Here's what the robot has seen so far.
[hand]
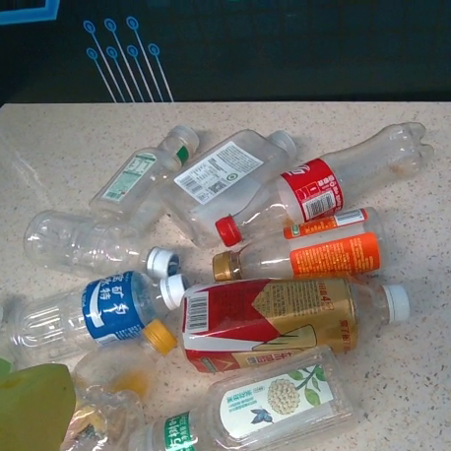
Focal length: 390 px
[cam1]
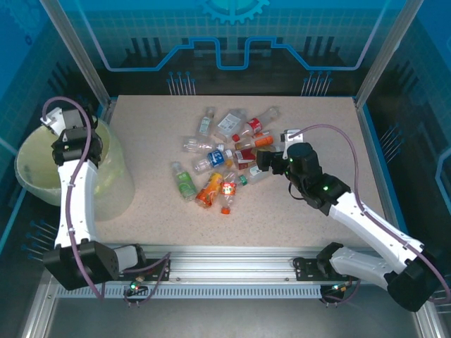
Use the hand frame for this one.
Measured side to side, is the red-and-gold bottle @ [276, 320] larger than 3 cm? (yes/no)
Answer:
Yes
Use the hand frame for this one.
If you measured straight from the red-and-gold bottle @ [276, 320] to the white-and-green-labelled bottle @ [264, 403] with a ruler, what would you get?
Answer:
I get 6.0 cm.
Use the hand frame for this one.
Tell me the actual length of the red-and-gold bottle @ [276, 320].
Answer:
17.9 cm.
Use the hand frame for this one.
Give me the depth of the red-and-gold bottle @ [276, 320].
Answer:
Approximately 29.3 cm.
